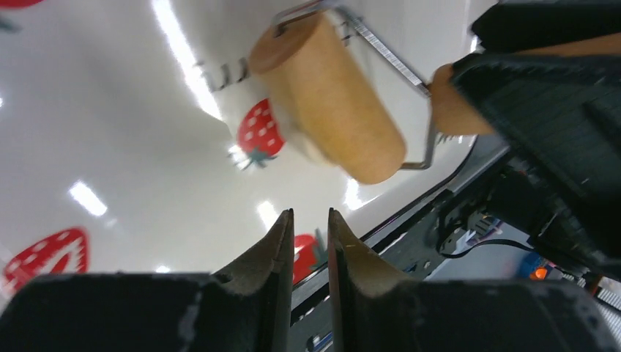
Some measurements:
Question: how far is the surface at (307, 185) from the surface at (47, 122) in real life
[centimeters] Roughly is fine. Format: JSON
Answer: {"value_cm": 14}

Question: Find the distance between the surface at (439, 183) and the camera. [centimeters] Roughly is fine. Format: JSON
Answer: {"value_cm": 32}

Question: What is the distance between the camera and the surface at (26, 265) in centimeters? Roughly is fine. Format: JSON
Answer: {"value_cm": 14}

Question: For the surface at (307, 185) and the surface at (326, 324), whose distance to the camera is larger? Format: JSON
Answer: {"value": "surface at (326, 324)"}

